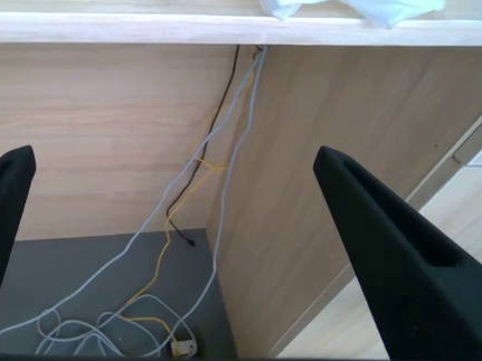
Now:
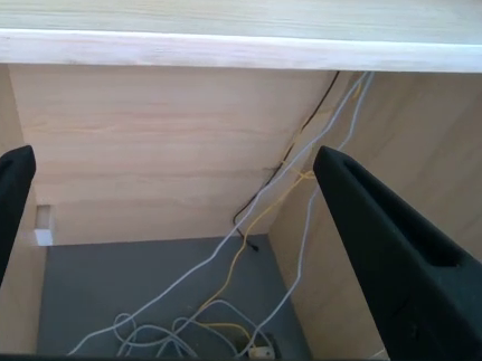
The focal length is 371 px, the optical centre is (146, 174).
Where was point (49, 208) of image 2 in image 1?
out of view
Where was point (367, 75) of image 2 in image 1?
[258, 61]
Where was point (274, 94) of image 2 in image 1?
[174, 86]
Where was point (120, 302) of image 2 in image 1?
[47, 294]
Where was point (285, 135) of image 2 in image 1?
[198, 128]
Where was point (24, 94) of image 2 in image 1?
out of view
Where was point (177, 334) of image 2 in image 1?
[100, 329]
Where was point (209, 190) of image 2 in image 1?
[134, 184]
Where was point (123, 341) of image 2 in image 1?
[45, 336]
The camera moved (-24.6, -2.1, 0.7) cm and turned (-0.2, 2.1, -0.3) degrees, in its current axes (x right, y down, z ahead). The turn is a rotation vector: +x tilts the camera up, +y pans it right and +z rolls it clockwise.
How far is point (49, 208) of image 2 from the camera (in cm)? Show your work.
Match in image 1: out of view, so can't triangulate
Depth by eye ≈ 98.3 cm
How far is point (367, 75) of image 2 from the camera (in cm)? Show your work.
Match in image 1: (258, 61)
Lens distortion: small
Corrected for the turn = (258, 61) rotated by (0.2, -2.1, 0.3) degrees = (244, 61)
Disparity in x = 244 - 367 = -123 px
Pixels from centre = 244 - 146 = 98 px
Depth = (focal length · move right - pixels from centre · move ahead) / disparity = (371 · (-24.6) - 98 · 0.7) / (-123) = (-9126.6 - 68.6) / (-123) = -9195.2 / (-123) = 74.8 cm
